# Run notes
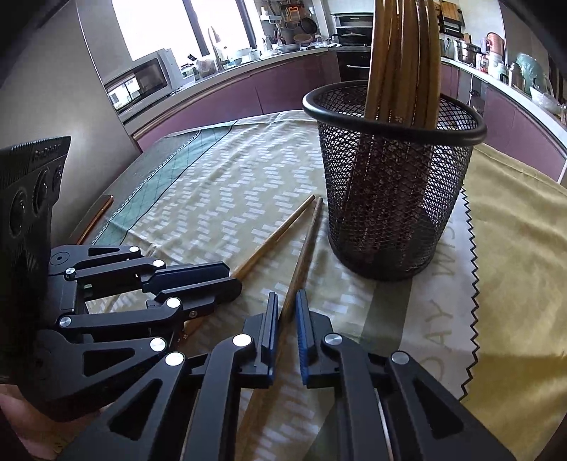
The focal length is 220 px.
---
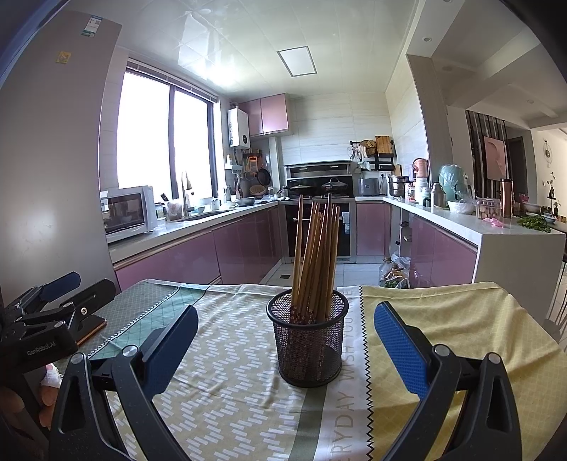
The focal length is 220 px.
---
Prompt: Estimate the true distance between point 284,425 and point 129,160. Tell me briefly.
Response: 1831 mm or so.

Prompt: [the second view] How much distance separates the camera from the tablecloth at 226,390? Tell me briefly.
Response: Roughly 216 mm from the viewpoint.

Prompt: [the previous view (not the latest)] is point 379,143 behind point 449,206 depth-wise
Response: no

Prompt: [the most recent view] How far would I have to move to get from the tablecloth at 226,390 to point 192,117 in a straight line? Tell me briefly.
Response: Estimated: 2570 mm.

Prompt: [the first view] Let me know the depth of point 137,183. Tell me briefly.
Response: 313 mm or so.

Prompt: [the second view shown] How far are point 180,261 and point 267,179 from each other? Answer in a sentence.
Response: It comes to 2247 mm.

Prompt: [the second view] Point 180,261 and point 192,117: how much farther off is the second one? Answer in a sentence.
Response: The gap is 959 mm.

